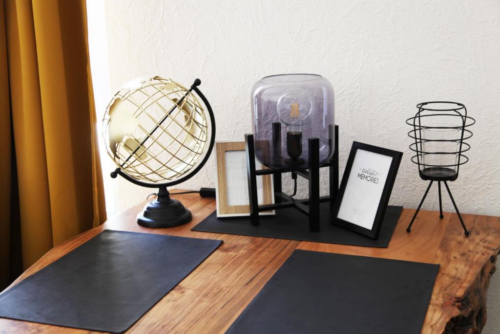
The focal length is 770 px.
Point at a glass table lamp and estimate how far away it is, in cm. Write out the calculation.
Position in the image: (293, 140)
Edge pixels: (293, 75), (311, 230)
Apparent size = sqrt((311 - 293)^2 + (230 - 75)^2) = 156 px
True size ≈ 33.6 cm
Distance from the camera = focal length * true size / apparent size = 770 * 33.6 / 156 = 165.8 cm
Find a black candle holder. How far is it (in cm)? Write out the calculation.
Position in the image: (440, 146)
Edge pixels: (440, 217), (441, 102)
Apparent size = sqrt((441 - 440)^2 + (217 - 102)^2) = 115 px
True size ≈ 24.5 cm
Distance from the camera = focal length * true size / apparent size = 770 * 24.5 / 115 = 164.0 cm
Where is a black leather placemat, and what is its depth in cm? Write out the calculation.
Position in the image: (300, 227)
Edge pixels: (194, 227), (393, 230)
Apparent size = sqrt((393 - 194)^2 + (230 - 227)^2) = 199 px
True size ≈ 43.5 cm
Distance from the camera = focal length * true size / apparent size = 770 * 43.5 / 199 = 168.3 cm
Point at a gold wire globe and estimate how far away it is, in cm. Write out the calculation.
Position in the image: (155, 130)
Edge pixels: (132, 81), (178, 178)
Apparent size = sqrt((178 - 132)^2 + (178 - 81)^2) = 107 px
True size ≈ 24.7 cm
Distance from the camera = focal length * true size / apparent size = 770 * 24.7 / 107 = 177.7 cm
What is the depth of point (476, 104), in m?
1.707
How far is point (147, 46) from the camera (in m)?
1.980
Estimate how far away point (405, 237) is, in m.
1.605
